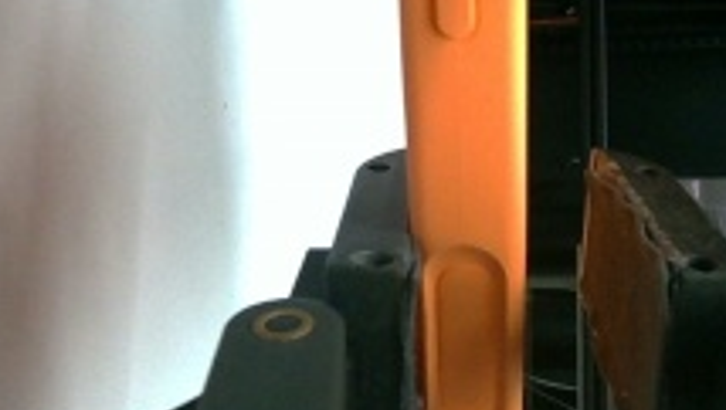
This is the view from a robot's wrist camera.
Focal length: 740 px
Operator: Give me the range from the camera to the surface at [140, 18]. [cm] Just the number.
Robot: 16.3
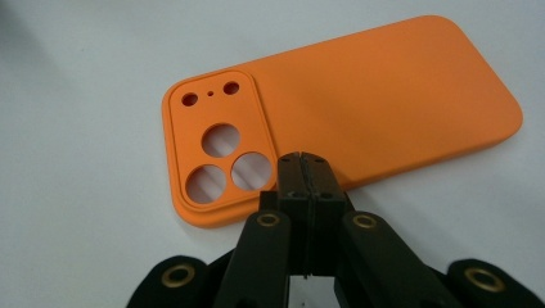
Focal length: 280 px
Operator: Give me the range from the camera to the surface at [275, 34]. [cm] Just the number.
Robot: 16.3
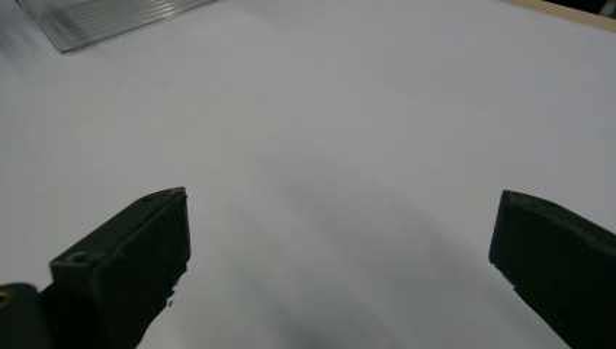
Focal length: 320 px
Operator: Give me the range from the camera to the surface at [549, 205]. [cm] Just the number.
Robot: 7.6
